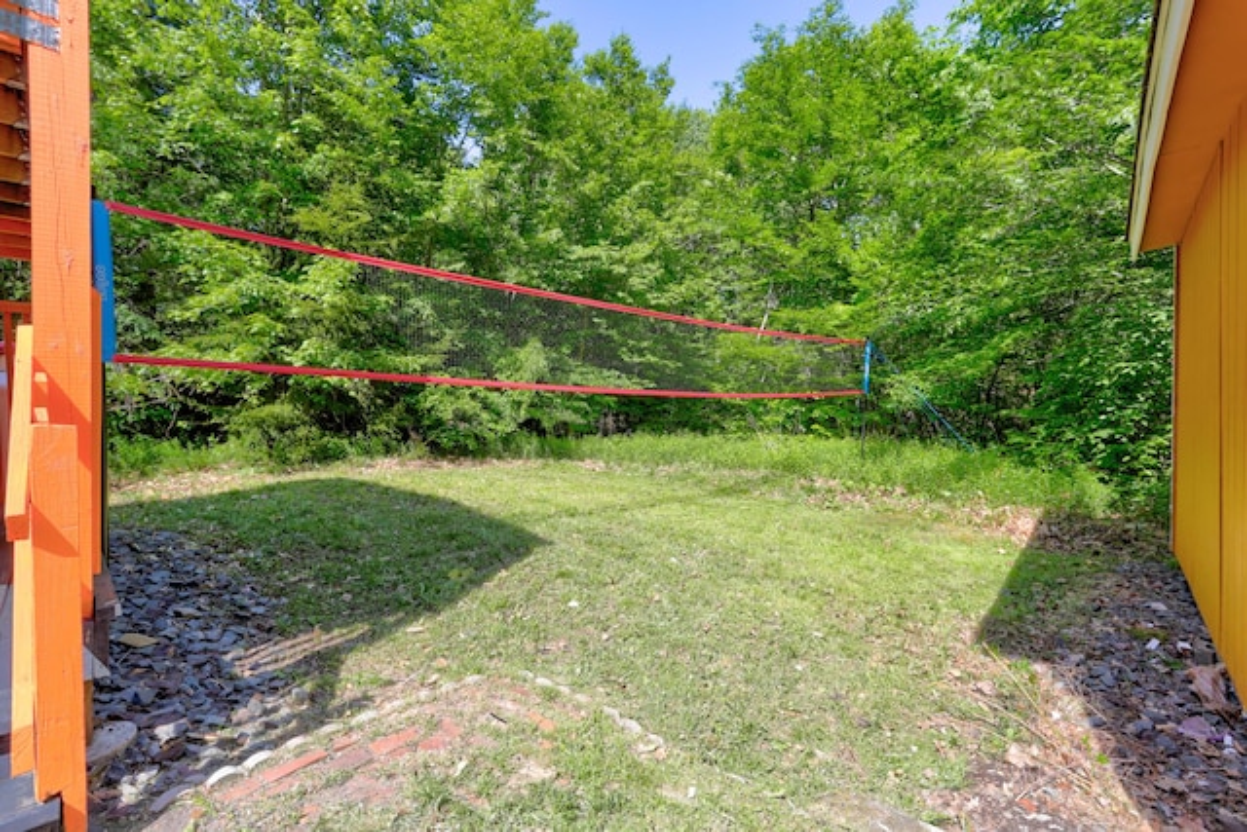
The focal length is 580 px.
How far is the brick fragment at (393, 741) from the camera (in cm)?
200.3
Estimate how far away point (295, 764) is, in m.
1.893
